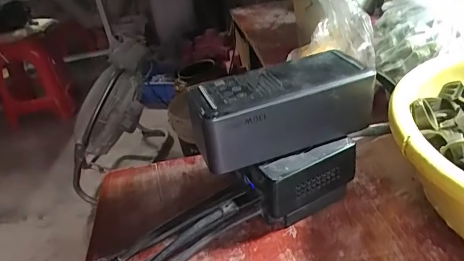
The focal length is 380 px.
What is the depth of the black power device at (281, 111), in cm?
28.0
